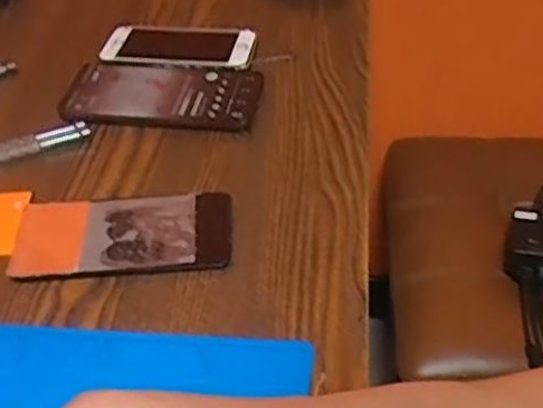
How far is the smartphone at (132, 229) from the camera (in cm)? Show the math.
Edges: (14, 241), (232, 229)
Real span across the line of sight ~ 15.4 cm
Span in the image = sqrt((232 - 14)**2 + (241 - 229)**2) = 218 px
Focal length ~ 720 px
Depth = focal length * real span / span in the image = 720 * 15.4 / 218 = 50.9 cm
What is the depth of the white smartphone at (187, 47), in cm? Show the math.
Edges: (104, 44), (254, 49)
Real span across the line of sight ~ 13.8 cm
Span in the image = sqrt((254 - 104)**2 + (49 - 44)**2) = 150 px
Depth = focal length * real span / span in the image = 720 * 13.8 / 150 = 66.2 cm
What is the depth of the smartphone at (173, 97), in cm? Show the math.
Edges: (65, 93), (259, 103)
Real span across the line of sight ~ 16.6 cm
Span in the image = sqrt((259 - 65)**2 + (103 - 93)**2) = 194 px
Depth = focal length * real span / span in the image = 720 * 16.6 / 194 = 61.6 cm
